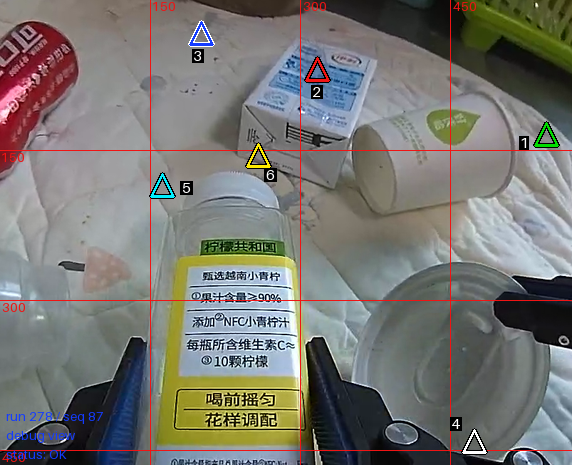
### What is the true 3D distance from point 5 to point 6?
2.4 inches

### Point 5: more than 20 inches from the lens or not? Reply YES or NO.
NO

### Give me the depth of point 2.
11.1 inches

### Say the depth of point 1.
14.5 inches

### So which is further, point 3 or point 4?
point 3

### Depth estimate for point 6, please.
10.6 inches

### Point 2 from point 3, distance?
5.9 inches

